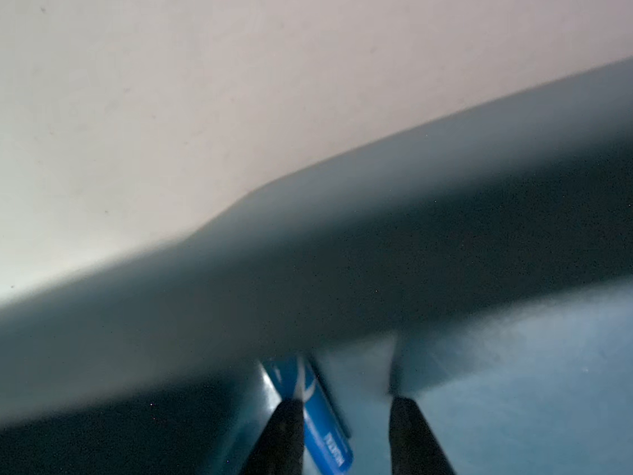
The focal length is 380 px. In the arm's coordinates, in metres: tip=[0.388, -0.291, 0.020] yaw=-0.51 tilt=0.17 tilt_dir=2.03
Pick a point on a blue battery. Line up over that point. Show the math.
Blue battery: pixel (290, 373)
Where the gripper would land: (355, 396)
Offset right in the image ≈ -0.018 m
Offset up in the image ≈ 0.007 m
Image right, in the arm's axes = (cos(yaw), sin(yaw)) = (cos(-0.51), sin(-0.51)) = (0.873, -0.488)
Image up, in the arm's axes = (-sin(yaw), cos(yaw)) = (0.488, 0.873)
Move = offset right × image right + offset up × image up = -0.018 × (0.873, -0.488) + 0.007 × (0.488, 0.873) = (-0.012, 0.015) m
Target = tip + move = (0.388, -0.291) + (-0.012, 0.015) = (0.376, -0.276) m
Distance to move = √((-0.012)² + 0.015²) = 0.019 m
Lined up already (within 0.02 m)? 0.019 < 0.02, so yes
